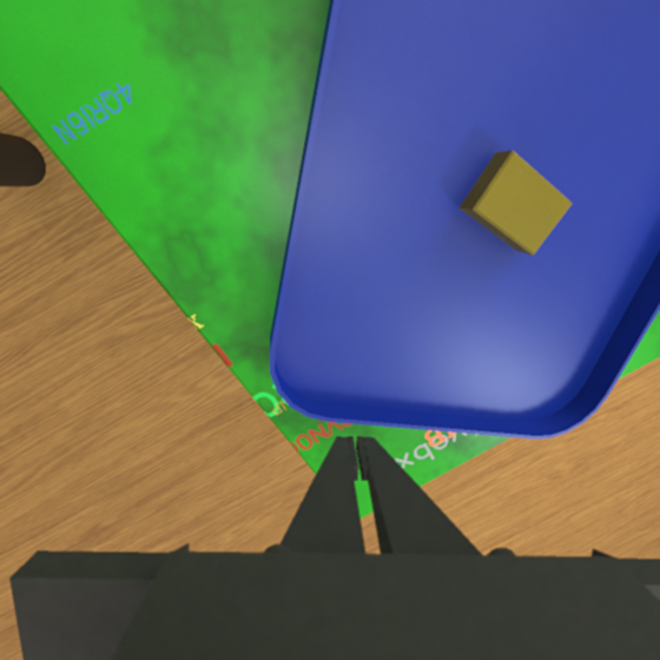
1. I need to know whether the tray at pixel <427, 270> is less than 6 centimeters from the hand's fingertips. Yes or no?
no
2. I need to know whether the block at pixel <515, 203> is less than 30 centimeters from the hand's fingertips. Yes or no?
yes
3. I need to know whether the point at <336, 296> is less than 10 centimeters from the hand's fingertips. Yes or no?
yes
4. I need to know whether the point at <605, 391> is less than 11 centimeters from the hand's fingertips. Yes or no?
no
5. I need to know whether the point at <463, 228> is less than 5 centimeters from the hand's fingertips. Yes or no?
no
